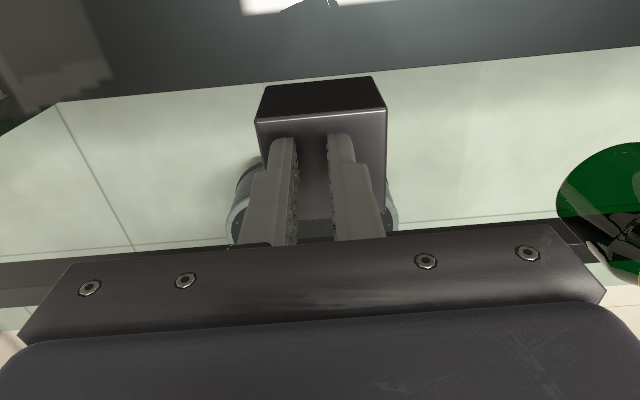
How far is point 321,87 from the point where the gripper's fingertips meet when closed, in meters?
0.041

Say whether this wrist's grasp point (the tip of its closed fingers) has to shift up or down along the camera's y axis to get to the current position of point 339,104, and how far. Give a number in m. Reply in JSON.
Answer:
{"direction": "up", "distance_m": 0.022}

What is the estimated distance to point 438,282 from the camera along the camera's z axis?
6.7 cm

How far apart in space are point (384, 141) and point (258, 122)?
0.058 meters

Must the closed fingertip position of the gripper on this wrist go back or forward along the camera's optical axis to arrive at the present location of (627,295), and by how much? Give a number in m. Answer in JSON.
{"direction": "forward", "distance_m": 1.370}

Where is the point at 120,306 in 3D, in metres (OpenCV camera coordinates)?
(-0.040, 0.021, 0.069)

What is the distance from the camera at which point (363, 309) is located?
0.063 metres

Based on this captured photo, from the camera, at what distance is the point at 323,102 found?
0.162 metres

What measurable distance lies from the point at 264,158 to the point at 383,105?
60mm

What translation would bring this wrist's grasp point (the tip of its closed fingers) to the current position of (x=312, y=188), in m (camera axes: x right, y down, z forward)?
(0.000, 0.016, 0.011)

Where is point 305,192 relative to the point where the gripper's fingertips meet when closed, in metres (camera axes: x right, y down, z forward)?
(-0.004, 0.018, 0.013)

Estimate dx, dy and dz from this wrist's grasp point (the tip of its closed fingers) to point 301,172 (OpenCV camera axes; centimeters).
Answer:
(-0.5, 0.8, 0.6)

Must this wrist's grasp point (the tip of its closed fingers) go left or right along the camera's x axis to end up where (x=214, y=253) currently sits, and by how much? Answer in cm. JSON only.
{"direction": "left", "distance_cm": 2.1}

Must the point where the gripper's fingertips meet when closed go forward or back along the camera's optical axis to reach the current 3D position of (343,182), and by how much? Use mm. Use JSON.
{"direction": "back", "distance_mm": 42}

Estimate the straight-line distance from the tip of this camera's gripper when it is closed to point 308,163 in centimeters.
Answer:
0.5

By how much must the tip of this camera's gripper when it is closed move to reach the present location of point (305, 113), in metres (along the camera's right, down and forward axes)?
(-0.003, -0.017, -0.010)

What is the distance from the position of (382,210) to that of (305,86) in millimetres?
78

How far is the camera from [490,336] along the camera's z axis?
5.6 centimetres

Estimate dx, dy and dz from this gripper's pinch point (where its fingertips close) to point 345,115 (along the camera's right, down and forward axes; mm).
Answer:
(15, -16, -11)

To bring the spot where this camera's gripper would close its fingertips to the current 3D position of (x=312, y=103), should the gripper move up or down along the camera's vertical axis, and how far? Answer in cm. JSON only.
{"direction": "up", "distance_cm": 2.4}
